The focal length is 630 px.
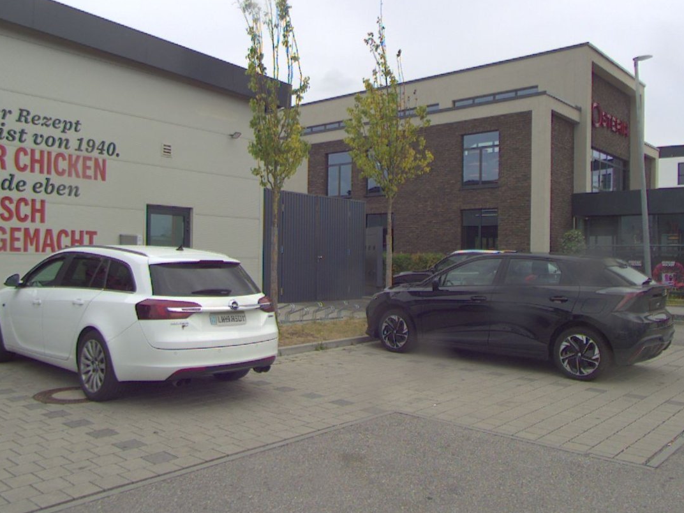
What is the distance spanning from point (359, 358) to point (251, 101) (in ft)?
14.4

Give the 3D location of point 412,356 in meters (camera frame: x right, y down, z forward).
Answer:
(0.97, 1.33, 8.79)

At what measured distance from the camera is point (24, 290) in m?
6.91

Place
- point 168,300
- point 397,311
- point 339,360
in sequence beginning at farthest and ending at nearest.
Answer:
point 397,311 → point 339,360 → point 168,300

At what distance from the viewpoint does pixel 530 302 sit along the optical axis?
813 cm

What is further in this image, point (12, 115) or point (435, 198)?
point (435, 198)

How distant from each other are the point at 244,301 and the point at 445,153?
821 inches

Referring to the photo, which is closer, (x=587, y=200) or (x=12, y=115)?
(x=12, y=115)

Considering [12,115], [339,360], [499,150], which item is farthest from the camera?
[499,150]

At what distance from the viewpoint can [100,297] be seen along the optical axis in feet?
19.3

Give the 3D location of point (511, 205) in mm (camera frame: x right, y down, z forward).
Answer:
(6297, -1826, 23947)

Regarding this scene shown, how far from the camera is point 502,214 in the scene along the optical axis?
2420 cm

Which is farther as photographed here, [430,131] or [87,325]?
[430,131]

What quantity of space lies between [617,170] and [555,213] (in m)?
9.07

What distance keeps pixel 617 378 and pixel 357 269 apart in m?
12.8

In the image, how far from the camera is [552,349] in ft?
26.2

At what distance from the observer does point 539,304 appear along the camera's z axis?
8089mm

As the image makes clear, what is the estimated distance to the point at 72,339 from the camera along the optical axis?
20.0 feet

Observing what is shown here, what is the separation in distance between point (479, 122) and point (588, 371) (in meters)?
18.3

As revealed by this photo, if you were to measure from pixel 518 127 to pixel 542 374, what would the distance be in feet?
57.6

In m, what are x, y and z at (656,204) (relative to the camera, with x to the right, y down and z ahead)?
(11.53, -1.84, 23.94)

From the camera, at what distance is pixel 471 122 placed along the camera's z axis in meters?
25.0

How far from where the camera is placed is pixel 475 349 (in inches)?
374
